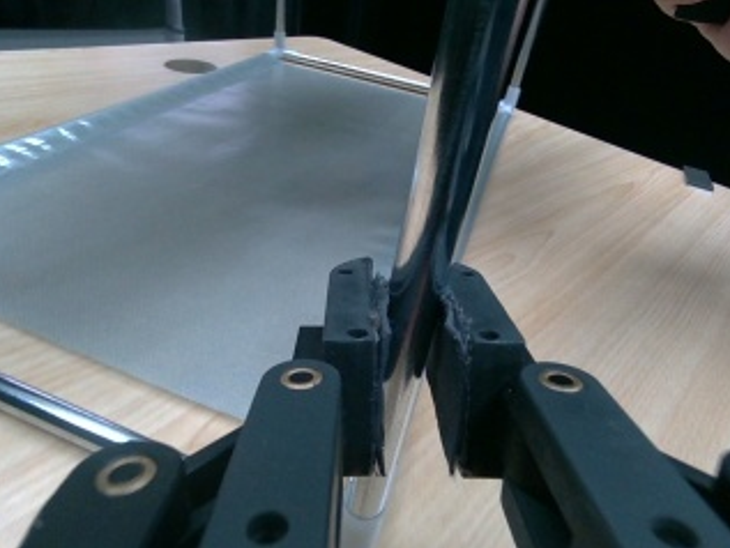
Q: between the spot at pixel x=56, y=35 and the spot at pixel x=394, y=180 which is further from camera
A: spot at pixel x=56, y=35
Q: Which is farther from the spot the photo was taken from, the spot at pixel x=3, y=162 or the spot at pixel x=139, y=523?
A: spot at pixel x=3, y=162
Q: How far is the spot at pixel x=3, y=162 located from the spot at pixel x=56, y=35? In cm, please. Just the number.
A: 155.6
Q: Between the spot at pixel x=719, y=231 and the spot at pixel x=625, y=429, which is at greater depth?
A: spot at pixel x=719, y=231
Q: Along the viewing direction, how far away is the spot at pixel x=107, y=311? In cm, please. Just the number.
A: 20.0
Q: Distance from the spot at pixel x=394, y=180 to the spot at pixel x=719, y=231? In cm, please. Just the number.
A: 23.8
